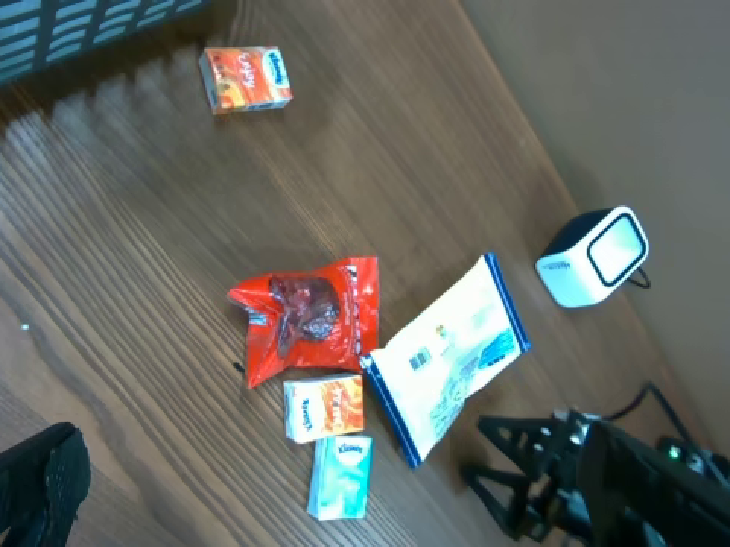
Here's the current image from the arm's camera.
How wide does the orange tissue pack at <244, 70> measure? Roughly is fine.
Answer:
approximately 8 cm
Quick one: depth of the red snack bag? Roughly is fine.
Answer:
approximately 43 cm
which is nearer, the barcode at <422, 356> or the orange tissue pack at <244, 70>
Answer:
the orange tissue pack
Checking: how far is the red snack bag at <314, 310> from the orange tissue pack at <244, 70>? Roughly is fine.
Answer:
approximately 22 cm
